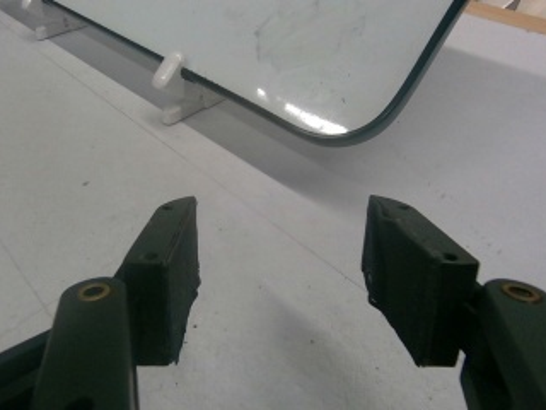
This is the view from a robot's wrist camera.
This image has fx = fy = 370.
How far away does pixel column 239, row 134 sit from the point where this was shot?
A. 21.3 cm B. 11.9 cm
A
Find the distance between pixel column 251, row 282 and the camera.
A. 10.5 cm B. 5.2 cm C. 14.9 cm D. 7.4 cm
C
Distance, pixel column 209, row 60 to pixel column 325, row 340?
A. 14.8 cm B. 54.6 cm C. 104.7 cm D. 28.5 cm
A
